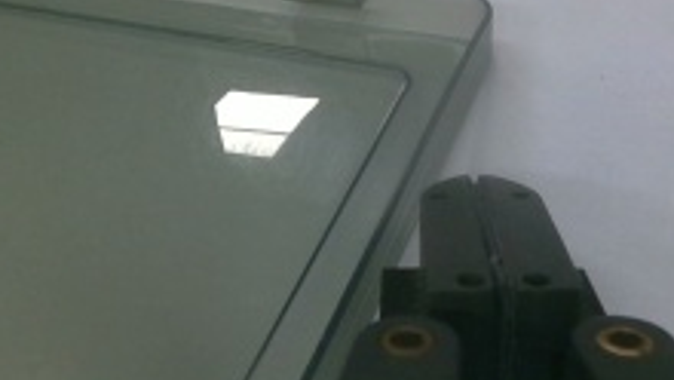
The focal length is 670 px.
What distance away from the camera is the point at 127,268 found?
0.434 ft

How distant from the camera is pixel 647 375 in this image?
0.200 feet

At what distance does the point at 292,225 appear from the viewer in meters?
0.12

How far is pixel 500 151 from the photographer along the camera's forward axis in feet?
0.41

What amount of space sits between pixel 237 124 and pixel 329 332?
6.3cm

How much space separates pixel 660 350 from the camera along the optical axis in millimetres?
64

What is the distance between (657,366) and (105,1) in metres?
0.16

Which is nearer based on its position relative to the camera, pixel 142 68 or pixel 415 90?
pixel 415 90

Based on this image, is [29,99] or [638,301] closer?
[638,301]

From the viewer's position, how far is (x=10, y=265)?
0.14 metres

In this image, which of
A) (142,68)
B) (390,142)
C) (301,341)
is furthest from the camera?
(142,68)

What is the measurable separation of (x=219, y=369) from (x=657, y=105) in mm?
92

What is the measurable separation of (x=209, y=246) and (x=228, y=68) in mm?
44

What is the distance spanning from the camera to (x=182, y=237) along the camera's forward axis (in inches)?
5.21

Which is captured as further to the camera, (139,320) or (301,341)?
(139,320)

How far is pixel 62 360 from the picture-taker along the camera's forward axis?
0.412 feet

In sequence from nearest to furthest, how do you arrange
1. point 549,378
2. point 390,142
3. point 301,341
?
point 549,378 < point 301,341 < point 390,142

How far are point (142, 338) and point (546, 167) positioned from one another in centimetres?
8.0

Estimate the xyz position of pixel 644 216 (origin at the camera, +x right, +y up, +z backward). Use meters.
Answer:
(0.053, -0.005, -0.110)

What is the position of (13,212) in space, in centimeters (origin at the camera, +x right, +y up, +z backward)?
(-6.6, -0.5, -14.7)

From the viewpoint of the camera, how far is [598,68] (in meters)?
0.13

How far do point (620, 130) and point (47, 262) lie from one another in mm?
114

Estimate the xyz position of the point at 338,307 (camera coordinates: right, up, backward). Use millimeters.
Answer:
(0, -17, -96)
